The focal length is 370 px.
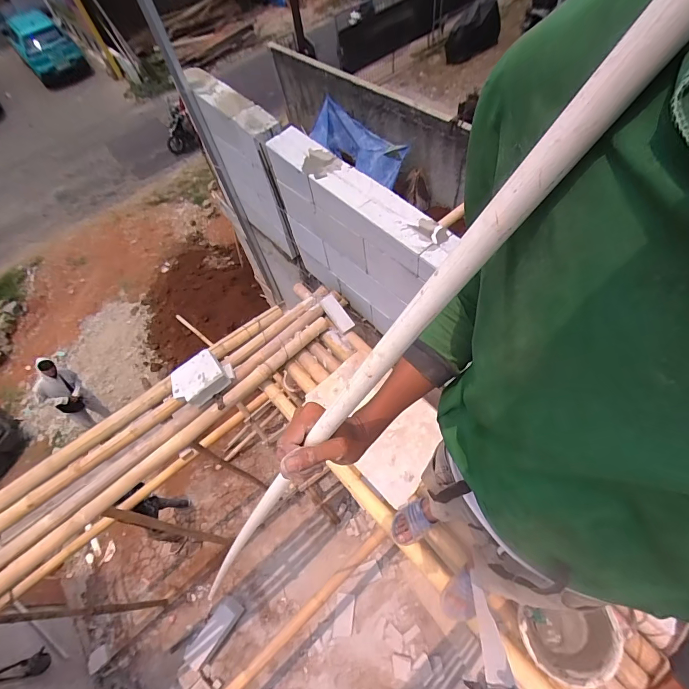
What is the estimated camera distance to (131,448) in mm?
1540

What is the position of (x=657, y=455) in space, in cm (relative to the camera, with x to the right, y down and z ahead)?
(18.1, 6.4, 21.3)

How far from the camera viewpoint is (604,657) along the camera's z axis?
1018mm

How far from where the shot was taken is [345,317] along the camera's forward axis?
1846 mm

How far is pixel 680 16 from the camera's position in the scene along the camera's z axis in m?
0.14

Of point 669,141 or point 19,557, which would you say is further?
point 19,557

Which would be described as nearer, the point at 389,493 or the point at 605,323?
the point at 605,323

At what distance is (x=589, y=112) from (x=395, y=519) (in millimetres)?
1390

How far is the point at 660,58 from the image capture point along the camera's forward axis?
15.5cm

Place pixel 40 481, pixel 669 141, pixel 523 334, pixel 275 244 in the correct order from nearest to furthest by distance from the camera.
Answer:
1. pixel 669 141
2. pixel 523 334
3. pixel 40 481
4. pixel 275 244

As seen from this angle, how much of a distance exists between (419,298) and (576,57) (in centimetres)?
14.9

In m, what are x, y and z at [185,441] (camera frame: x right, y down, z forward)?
(-0.681, 0.417, 1.608)

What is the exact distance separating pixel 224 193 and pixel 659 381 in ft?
9.07

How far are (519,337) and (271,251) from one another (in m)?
2.46

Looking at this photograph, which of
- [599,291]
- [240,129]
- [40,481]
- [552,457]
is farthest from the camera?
[240,129]

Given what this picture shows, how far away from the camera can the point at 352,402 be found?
13.90 inches

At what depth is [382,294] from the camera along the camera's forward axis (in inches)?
63.65

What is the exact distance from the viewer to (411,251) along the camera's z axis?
49.39 inches

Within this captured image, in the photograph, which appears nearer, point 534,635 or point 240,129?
point 534,635

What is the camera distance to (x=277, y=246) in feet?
7.83

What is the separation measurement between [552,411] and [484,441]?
0.12 m

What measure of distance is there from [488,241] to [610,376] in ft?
0.35

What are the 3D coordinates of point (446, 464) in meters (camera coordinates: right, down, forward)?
(0.175, 0.205, 0.636)
